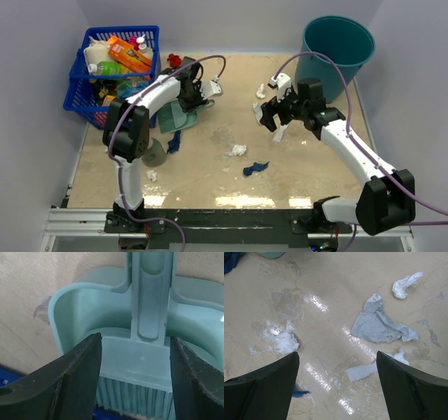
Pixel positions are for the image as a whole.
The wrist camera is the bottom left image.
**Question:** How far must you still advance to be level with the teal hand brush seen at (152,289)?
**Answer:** around 2.1 cm

